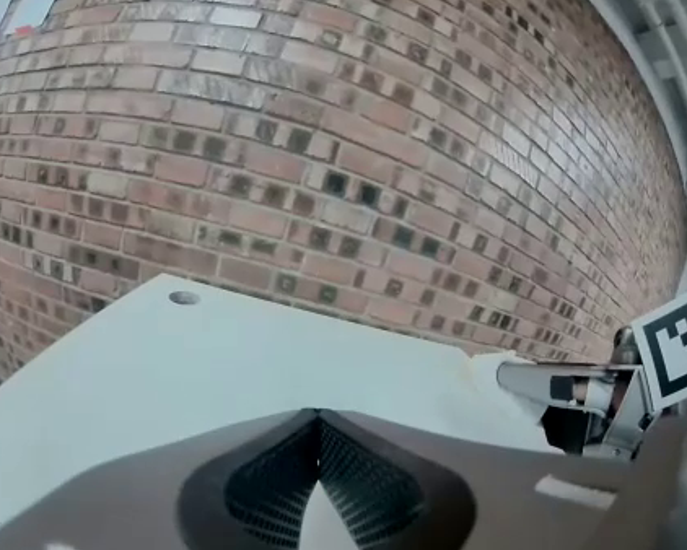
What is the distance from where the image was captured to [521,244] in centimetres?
65.0

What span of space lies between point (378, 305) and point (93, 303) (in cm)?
72.7

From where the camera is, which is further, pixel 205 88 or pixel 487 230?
pixel 487 230

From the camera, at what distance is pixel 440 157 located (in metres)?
0.53

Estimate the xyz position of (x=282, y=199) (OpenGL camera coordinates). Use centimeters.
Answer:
(-12.4, 15.8, -48.6)

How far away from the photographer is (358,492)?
0.07 m

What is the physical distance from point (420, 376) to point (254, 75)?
0.68 metres

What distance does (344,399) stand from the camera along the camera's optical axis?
30.8 cm

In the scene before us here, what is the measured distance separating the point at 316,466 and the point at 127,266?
600 millimetres

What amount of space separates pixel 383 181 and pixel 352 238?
14.2cm

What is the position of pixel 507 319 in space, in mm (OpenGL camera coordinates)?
(523, -136, -715)

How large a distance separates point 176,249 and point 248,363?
1.089 feet

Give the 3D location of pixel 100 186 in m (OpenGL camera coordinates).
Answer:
(-0.530, 0.209, -0.376)

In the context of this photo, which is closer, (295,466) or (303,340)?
(295,466)

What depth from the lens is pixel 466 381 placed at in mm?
484

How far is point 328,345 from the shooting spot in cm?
43.6

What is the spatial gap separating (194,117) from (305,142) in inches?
9.28

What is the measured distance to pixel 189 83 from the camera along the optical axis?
375 millimetres

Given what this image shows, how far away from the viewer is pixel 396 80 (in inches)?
18.33

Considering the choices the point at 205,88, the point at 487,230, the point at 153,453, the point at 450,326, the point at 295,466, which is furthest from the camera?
the point at 450,326

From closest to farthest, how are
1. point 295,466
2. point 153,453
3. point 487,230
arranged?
point 153,453 → point 295,466 → point 487,230

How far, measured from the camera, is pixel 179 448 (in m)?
0.06
